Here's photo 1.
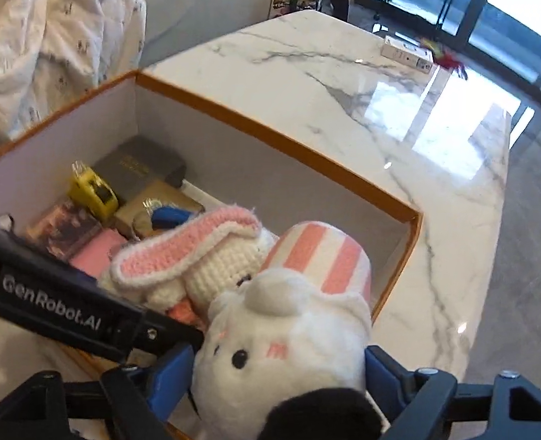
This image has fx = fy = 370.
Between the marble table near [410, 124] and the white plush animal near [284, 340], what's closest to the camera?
the white plush animal
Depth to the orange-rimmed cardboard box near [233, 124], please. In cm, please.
31.0 centimetres
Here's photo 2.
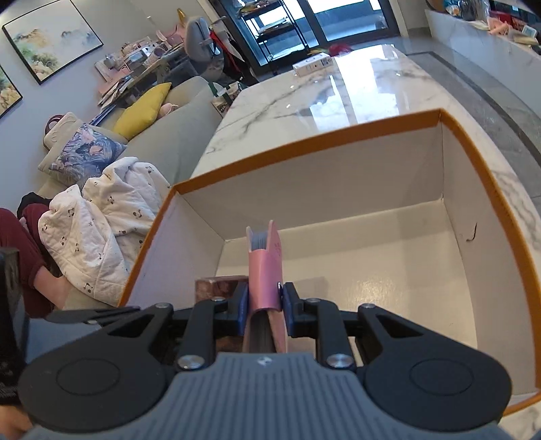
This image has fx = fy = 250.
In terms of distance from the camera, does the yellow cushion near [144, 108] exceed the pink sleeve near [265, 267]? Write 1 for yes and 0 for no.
1
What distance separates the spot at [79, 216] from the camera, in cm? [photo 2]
66.6 centimetres
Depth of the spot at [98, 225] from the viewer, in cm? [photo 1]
32.1 centimetres
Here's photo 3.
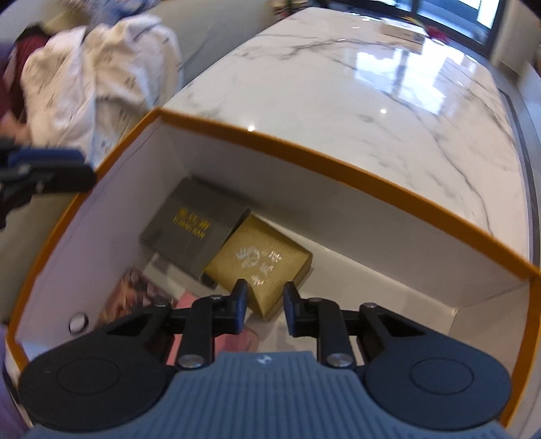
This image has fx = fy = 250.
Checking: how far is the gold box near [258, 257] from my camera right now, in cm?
18.5 centimetres
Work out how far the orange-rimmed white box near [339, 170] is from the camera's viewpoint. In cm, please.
13.1 centimetres
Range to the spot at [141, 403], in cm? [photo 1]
7.2 centimetres
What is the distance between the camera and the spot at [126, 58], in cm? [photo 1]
90.7 centimetres
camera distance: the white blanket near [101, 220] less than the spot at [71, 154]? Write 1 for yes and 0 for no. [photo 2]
1
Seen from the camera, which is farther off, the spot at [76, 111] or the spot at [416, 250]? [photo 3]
the spot at [76, 111]
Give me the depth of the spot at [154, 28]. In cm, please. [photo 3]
55.3 centimetres
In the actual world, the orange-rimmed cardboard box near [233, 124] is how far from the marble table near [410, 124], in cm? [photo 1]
37.7 centimetres
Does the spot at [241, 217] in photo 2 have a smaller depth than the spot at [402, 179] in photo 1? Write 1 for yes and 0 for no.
1
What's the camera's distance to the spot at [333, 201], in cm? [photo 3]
15.7 centimetres
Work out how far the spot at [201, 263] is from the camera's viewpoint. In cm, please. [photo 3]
19.0 centimetres
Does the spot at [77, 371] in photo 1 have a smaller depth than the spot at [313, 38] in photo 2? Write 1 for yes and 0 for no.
1
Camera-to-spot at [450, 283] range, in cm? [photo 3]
15.3 centimetres
